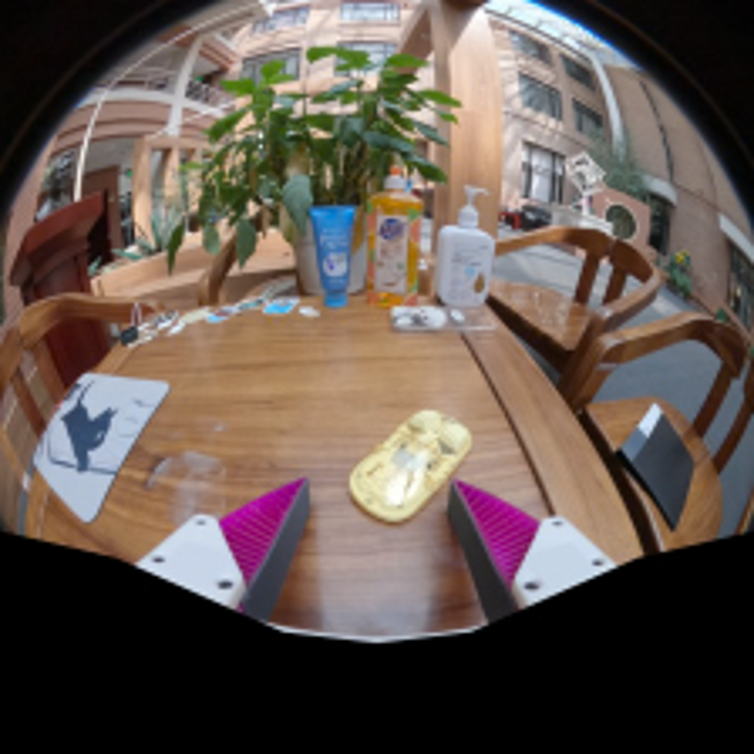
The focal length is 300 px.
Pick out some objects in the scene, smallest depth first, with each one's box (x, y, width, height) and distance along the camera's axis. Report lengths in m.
- yellow soap dish: [350, 411, 121, 111], 0.200 m
- clear plastic lid: [384, 165, 23, 23], 0.347 m
- orange dish soap bottle: [367, 165, 57, 141], 0.368 m
- blue squeeze tube: [310, 205, 47, 101], 0.385 m
- clear plastic tray: [390, 306, 108, 27], 0.401 m
- white pump bottle: [434, 185, 61, 121], 0.422 m
- small sticker: [205, 306, 31, 17], 0.449 m
- small sticker: [263, 296, 37, 20], 0.460 m
- wooden chair: [488, 226, 175, 151], 0.813 m

